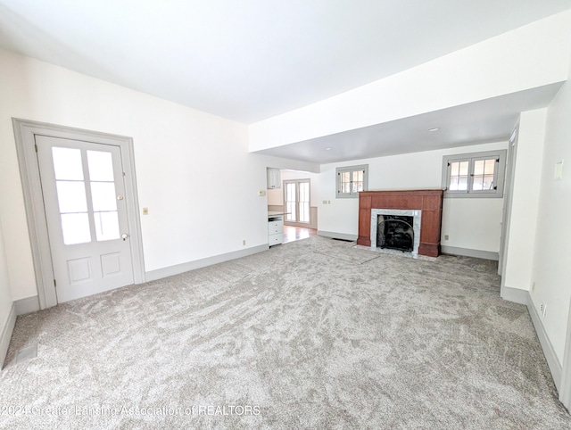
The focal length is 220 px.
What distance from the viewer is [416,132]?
351cm

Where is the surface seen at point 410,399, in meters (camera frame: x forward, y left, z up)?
(1.46, -0.84, -1.23)

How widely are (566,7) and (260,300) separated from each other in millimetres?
3978

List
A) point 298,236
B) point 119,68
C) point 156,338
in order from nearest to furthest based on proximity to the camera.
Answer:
point 156,338, point 119,68, point 298,236

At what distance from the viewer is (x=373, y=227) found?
560 centimetres

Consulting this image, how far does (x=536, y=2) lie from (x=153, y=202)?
468cm

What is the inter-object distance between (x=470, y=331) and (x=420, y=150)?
4094 mm

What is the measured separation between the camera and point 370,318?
2.43 meters

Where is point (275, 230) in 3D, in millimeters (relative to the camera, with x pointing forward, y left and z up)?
(5777, 271, -413)

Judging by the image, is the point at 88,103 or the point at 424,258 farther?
the point at 424,258

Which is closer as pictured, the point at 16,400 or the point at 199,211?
the point at 16,400

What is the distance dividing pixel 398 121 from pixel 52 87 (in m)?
4.29

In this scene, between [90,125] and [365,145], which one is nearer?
[90,125]

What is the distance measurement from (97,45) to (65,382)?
3.04m

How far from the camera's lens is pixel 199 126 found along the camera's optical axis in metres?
3.97

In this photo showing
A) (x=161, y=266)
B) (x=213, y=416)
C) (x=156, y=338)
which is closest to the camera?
(x=213, y=416)

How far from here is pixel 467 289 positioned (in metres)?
3.09

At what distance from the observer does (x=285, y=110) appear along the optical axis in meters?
3.90

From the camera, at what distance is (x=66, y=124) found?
2.72m

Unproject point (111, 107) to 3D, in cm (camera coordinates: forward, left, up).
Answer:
(304, 241, 150)

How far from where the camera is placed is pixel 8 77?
2.38 m

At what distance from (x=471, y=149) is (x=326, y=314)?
15.5ft

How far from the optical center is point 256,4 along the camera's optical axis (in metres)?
1.75
